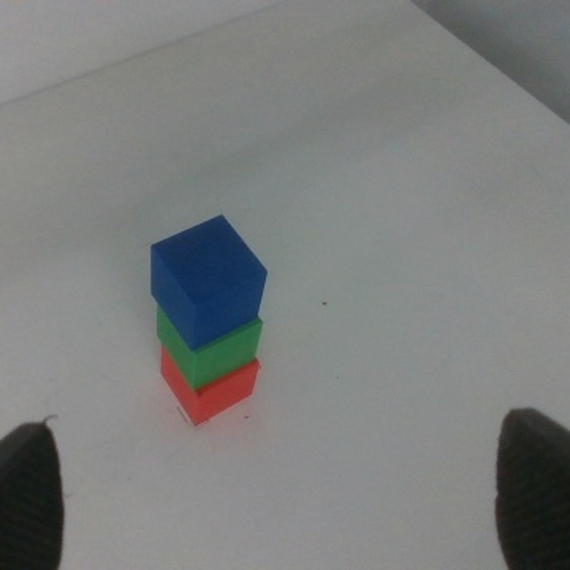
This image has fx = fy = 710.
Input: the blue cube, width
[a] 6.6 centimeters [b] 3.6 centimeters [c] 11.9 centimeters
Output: a
